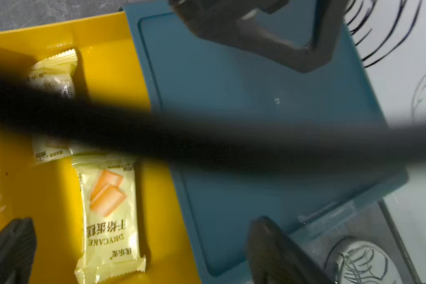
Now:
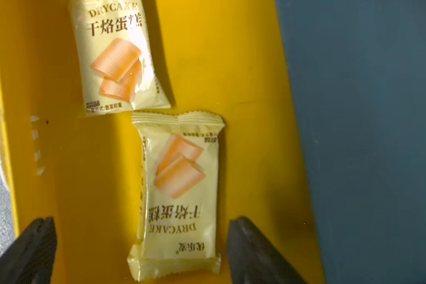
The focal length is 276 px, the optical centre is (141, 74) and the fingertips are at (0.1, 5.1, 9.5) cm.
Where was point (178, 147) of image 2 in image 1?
[105, 177]
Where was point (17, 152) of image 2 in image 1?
out of view
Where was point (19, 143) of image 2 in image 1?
out of view
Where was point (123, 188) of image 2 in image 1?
[67, 216]
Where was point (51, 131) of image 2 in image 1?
[9, 178]
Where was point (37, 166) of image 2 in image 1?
[0, 204]
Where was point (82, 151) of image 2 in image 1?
[36, 192]
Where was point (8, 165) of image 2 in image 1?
out of view
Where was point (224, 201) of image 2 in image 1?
[143, 213]
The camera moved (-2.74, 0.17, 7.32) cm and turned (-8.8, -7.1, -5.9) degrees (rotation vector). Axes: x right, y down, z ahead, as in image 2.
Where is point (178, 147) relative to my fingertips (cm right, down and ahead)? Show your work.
In image 1: (105, 177)
Lens distortion: small
With the camera's turn undone = (105, 177) rotated by (8.8, 7.1, 5.9) degrees = (132, 128)
Parallax in x = 132 - 178 = -46 px
Pixels from centre = 132 - 141 = -9 px
Depth = (focal length × move right - pixels from centre × move ahead) / parallax = (276 × (-2.74) - (-9) × 7.32) / (-46) = (-756.24 - (-65.88)) / (-46) = -690.36 / (-46) = 15.0 cm
Right of the camera ≈ 2.0 cm
Down from the camera ≈ 3.7 cm
Offset = (right, down, depth) - fingertips = (2.0, 3.7, 15.0) - (0.1, 5.1, 9.5) = (1.9, -1.4, 5.5) cm
If I closed now, would that point be between the fingertips? no
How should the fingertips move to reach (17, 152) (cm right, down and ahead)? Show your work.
In image 1: out of view, so can't triangulate
Estimated depth ≈ 10.7 cm
Right of the camera ≈ -4.8 cm
Down from the camera ≈ 2.8 cm
Offset = (right, down, depth) - fingertips = (-4.8, 2.8, 10.7) - (0.1, 5.1, 9.5) = (-4.9, -2.3, 1.2) cm
If I closed now, would that point be between the fingertips? no
